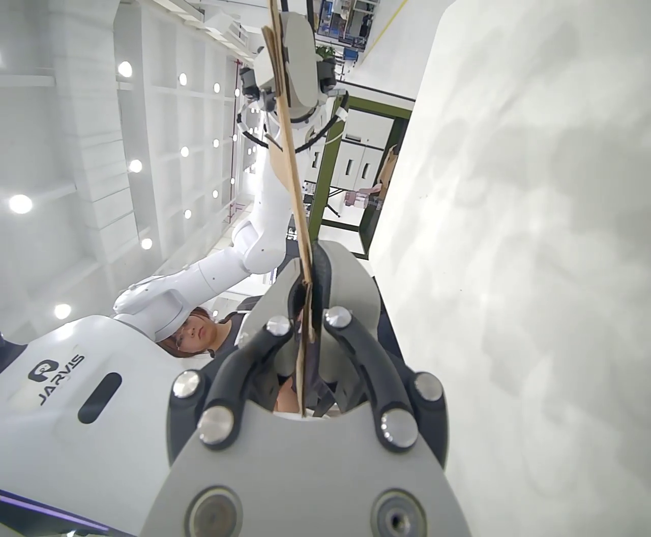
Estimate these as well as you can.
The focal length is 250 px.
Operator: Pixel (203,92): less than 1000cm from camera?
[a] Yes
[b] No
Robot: a
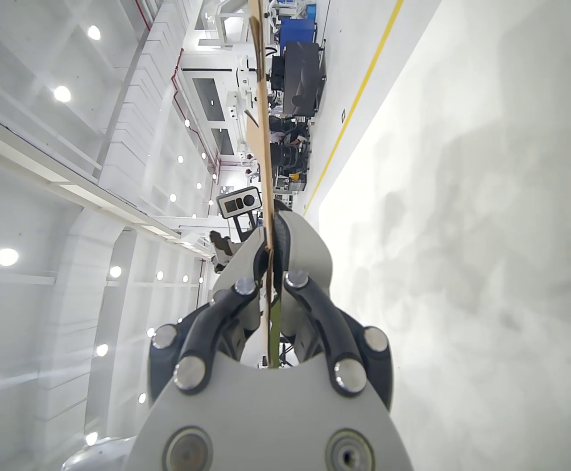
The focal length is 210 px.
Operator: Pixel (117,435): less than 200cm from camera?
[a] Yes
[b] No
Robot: b
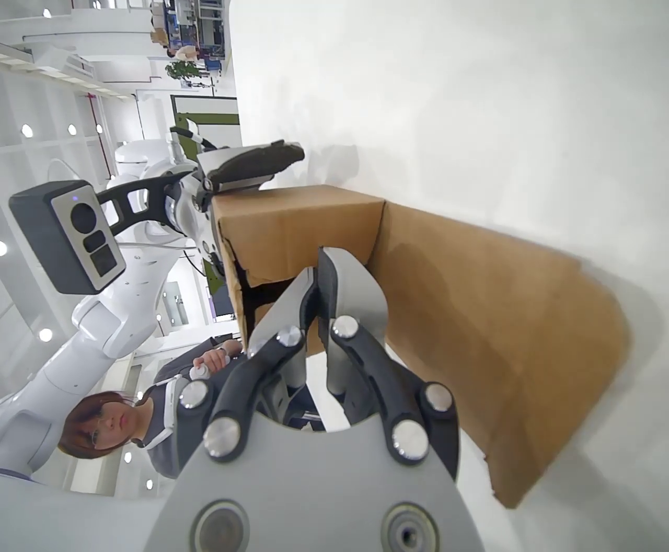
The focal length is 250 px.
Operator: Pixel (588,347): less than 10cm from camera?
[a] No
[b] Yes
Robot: b
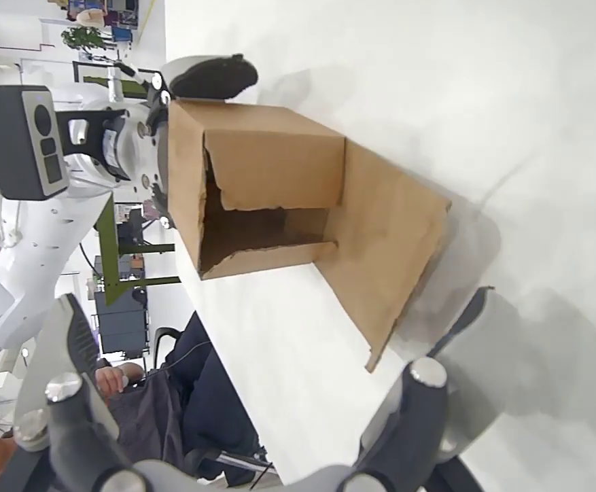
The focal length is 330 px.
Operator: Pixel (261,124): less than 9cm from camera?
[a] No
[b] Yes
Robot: a
